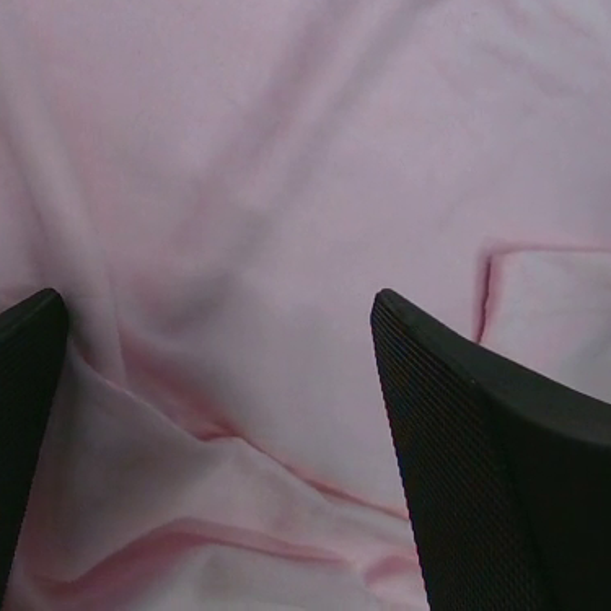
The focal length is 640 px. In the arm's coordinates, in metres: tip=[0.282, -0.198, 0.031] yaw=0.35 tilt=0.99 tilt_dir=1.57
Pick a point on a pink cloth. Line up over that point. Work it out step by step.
Pink cloth: at (220, 85)
Spot straight below the gripper: (183, 302)
Error right in the image ≈ 0.010 m
Error up in the image ≈ 0.058 m
Image right, in the arm's axes = (cos(yaw), sin(yaw)) = (cos(0.35), sin(0.35)) = (0.939, 0.343)
Image up, in the arm's axes = (-sin(yaw), cos(yaw)) = (-0.343, 0.939)
Move = error right × image right + error up × image up = 0.010 × (0.939, 0.343) + 0.058 × (-0.343, 0.939) = (-0.011, 0.058) m
Goal = tip + move = (0.282, -0.198) + (-0.011, 0.058) = (0.271, -0.140) m
Distance to move = √((-0.011)² + 0.058²) = 0.059 m
Lined up to begin with (within 0.02 m)? 0.059 ≥ 0.02, so no
